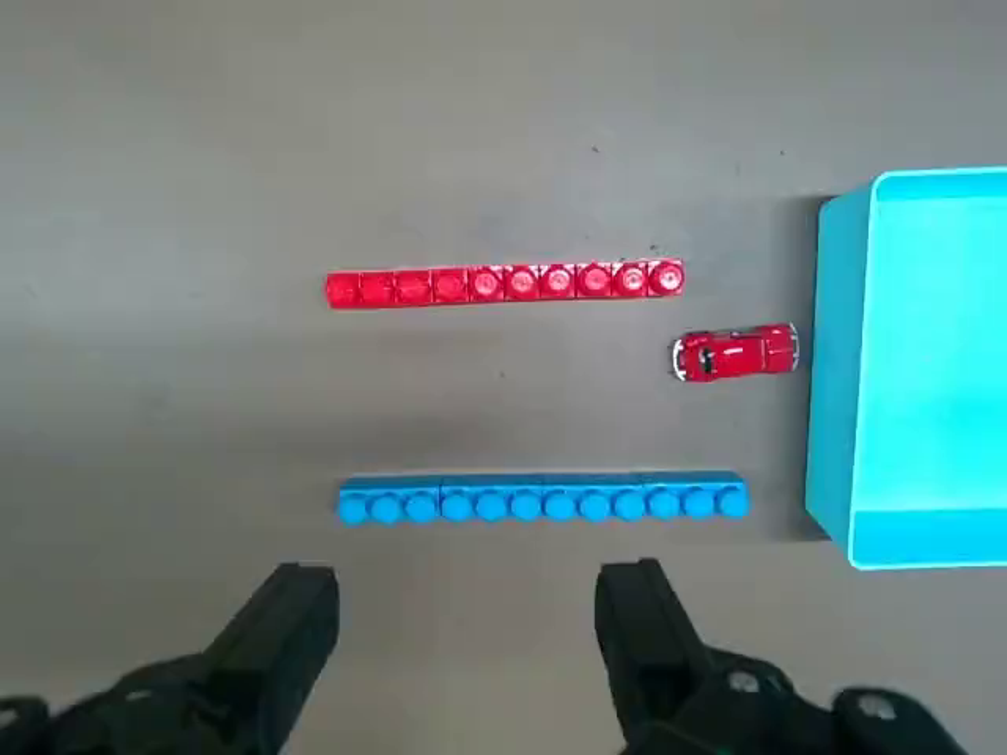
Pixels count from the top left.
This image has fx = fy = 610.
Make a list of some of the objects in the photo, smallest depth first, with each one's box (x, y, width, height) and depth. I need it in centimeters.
1. red toy brick strip: [326, 258, 358, 52], 50.9 cm
2. red toy car: [672, 322, 127, 60], 54.1 cm
3. blue toy brick strip: [337, 472, 412, 53], 54.8 cm
4. light blue plastic bin: [806, 168, 201, 401], 58.2 cm

